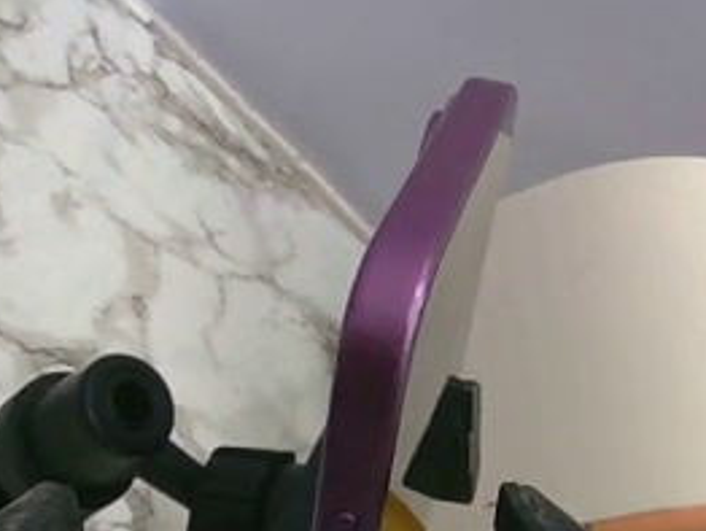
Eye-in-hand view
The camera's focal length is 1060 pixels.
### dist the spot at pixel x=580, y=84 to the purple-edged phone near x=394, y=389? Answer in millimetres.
488 millimetres

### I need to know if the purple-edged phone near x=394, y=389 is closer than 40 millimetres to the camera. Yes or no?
No

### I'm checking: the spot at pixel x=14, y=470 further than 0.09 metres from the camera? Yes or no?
Yes

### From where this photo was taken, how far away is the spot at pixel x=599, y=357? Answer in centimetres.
44.1 centimetres

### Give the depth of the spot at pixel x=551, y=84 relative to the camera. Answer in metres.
0.578 metres

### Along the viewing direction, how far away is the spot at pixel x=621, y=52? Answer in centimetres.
55.4 centimetres

